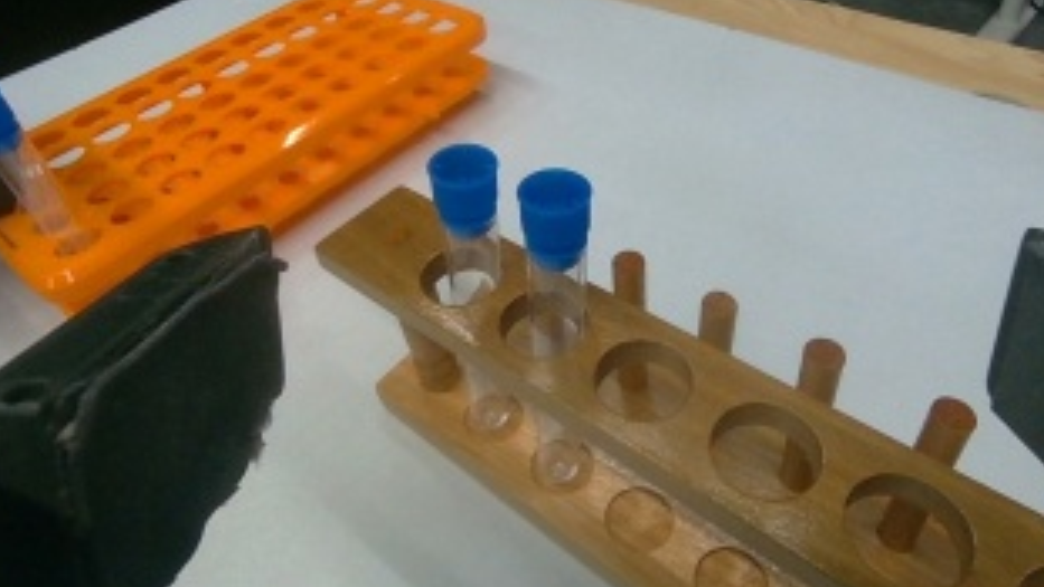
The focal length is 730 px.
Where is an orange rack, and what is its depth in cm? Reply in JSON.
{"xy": [216, 142], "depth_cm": 33.0}
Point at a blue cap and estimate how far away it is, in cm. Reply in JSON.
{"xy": [552, 192], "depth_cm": 16.1}
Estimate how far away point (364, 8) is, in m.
0.42
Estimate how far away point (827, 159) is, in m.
0.35
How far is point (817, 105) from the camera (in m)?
0.39
